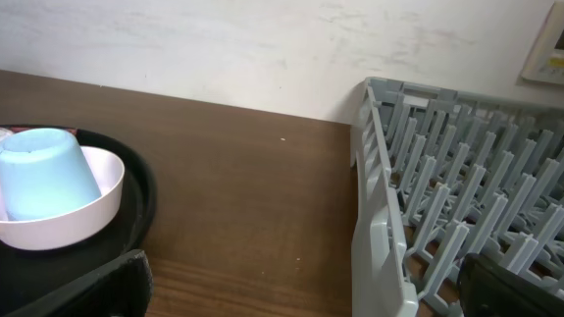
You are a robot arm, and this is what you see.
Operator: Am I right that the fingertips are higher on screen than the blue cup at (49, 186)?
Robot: Nope.
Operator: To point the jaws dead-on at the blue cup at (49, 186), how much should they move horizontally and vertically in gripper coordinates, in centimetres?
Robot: It's 20.7 cm left and 6.3 cm down.
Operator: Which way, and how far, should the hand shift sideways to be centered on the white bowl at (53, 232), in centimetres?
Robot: 20.6 cm left, more or less.
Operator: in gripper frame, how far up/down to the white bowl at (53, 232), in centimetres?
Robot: Go 9.9 cm down.
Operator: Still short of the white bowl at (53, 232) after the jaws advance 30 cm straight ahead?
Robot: nope
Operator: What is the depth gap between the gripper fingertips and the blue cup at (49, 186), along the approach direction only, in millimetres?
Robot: The blue cup at (49, 186) is 150 mm ahead.
